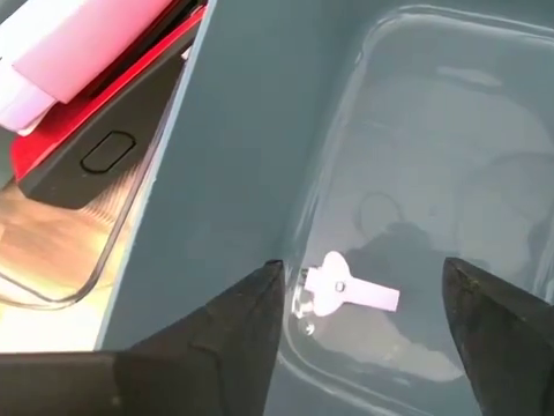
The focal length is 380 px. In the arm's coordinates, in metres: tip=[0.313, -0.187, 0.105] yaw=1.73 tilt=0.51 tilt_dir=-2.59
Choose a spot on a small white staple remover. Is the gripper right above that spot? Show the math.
Small white staple remover: pixel (346, 290)
Spot straight below the gripper: (390, 264)
Offset right in the picture ≈ -0.021 m
Offset up in the picture ≈ -0.014 m
Picture right, in the arm's axes = (cos(yaw), sin(yaw)) = (cos(1.73), sin(1.73)) = (-0.159, 0.987)
Picture up, in the arm's axes = (-sin(yaw), cos(yaw)) = (-0.987, -0.159)
Move = offset right × picture right + offset up × picture up = -0.021 × (-0.159, 0.987) + (-0.014) × (-0.987, -0.159) = (0.017, -0.019) m
Target = tip + move = (0.313, -0.187) + (0.017, -0.019) = (0.330, -0.206) m
Length of the move = √(0.017² + (-0.019)²) = 0.025 m
Lined up (within 0.02 m)? 0.025 ≥ 0.02, so no
